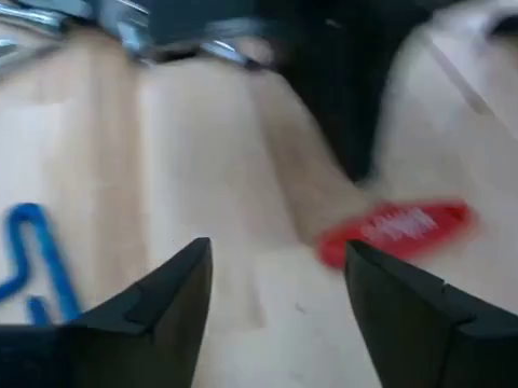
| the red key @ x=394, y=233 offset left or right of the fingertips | Right by 59 mm. |
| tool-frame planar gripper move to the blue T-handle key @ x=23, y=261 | Left by 107 mm; down by 24 mm. |
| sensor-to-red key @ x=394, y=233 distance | 166 mm. |
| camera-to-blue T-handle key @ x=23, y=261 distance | 150 mm. |
